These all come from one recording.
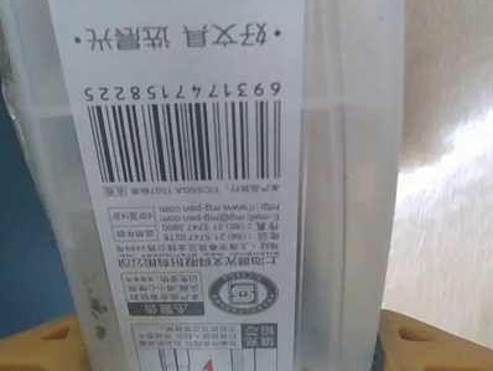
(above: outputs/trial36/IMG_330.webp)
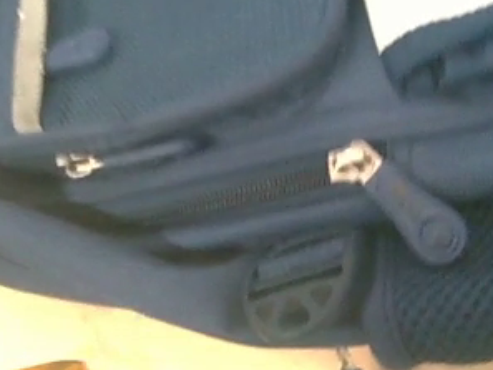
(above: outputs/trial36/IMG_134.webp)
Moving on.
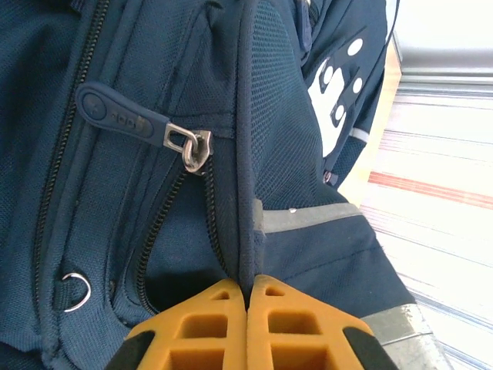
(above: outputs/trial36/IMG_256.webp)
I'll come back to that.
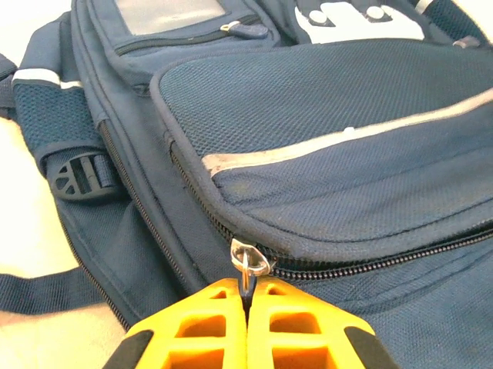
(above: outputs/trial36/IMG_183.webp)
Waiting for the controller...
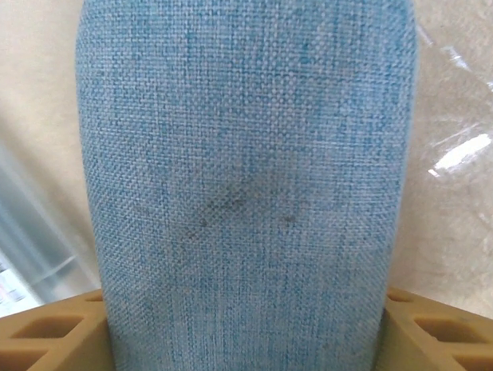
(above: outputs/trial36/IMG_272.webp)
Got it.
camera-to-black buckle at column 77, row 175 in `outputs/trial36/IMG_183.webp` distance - 0.18 meters
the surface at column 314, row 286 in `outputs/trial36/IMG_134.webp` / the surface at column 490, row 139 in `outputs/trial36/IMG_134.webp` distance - 0.06 meters
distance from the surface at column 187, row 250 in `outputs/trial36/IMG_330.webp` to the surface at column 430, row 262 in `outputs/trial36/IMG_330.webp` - 0.08 meters
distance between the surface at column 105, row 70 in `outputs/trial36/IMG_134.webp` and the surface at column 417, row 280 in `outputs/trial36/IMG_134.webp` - 0.12 meters
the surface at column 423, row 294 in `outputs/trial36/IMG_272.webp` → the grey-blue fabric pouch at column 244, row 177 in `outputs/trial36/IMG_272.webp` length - 0.07 meters
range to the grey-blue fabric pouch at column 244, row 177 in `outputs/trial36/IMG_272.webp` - 0.06 meters
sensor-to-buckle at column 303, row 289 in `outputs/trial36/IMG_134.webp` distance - 0.16 meters
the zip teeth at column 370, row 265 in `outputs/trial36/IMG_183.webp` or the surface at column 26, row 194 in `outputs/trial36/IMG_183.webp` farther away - The surface at column 26, row 194 in `outputs/trial36/IMG_183.webp`
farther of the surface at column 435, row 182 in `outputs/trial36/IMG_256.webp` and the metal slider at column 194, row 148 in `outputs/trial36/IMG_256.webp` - The surface at column 435, row 182 in `outputs/trial36/IMG_256.webp`
